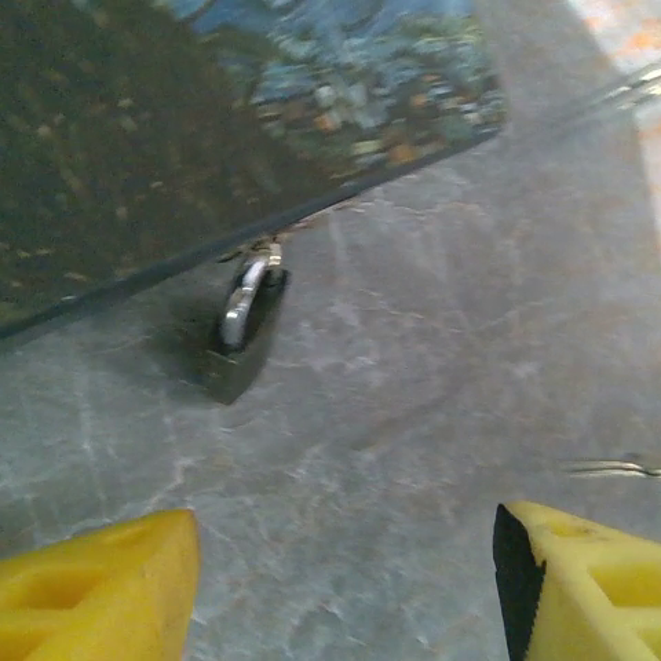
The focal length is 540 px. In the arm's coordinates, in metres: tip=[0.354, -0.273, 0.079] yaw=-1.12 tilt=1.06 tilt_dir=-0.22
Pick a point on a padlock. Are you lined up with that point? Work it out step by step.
Padlock: at (241, 331)
Going straight down, the gripper lands at: (158, 523)
Offset right in the image ≈ -0.001 m
Offset up in the image ≈ 0.044 m
Image right, in the arm's axes = (cos(yaw), sin(yaw)) = (cos(-1.12), sin(-1.12)) = (0.436, -0.900)
Image up, in the arm's axes = (-sin(yaw), cos(yaw)) = (0.900, 0.436)
Move = offset right × image right + offset up × image up = -0.001 × (0.436, -0.900) + 0.044 × (0.900, 0.436) = (0.039, 0.020) m
Goal = tip + move = (0.354, -0.273) + (0.039, 0.020) = (0.393, -0.253) m
Distance to move = √(0.039² + 0.020²) = 0.044 m
Lined up (within 0.02 m)? 0.044 ≥ 0.02, so no
